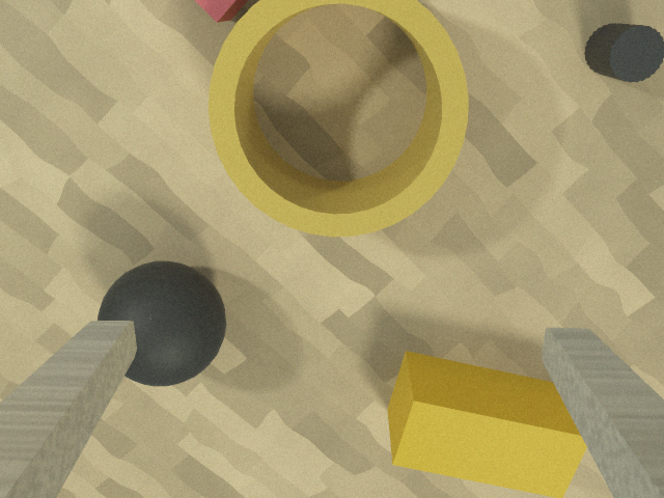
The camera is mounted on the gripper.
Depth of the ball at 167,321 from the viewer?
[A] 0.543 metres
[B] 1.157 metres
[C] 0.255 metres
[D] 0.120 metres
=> C
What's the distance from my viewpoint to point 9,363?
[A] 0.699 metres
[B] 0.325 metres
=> B
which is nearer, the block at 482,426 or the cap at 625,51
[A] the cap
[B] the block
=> A
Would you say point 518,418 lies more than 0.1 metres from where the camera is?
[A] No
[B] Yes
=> B
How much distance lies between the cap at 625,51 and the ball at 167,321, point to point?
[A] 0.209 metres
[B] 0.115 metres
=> A
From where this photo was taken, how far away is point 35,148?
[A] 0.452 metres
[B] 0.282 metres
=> B
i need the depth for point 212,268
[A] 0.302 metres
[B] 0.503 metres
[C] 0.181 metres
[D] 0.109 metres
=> A
